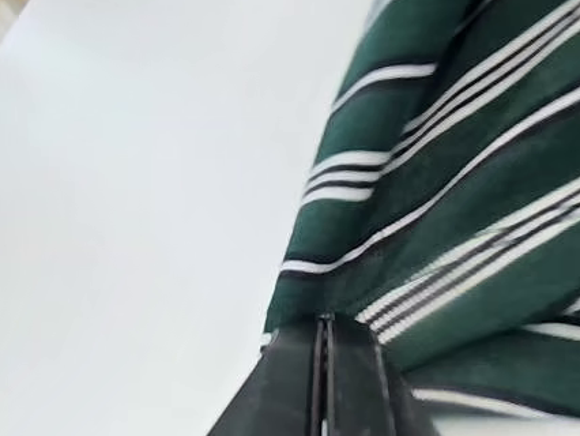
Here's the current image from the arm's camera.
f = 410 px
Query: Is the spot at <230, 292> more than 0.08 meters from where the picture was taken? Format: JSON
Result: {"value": true}
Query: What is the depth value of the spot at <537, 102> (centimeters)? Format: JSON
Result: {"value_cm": 9.5}
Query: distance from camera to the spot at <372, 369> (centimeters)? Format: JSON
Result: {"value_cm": 6.8}
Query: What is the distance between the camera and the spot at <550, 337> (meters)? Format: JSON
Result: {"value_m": 0.080}
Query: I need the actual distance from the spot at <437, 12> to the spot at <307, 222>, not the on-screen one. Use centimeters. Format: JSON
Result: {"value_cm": 6.1}
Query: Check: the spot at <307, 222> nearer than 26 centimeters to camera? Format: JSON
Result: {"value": true}
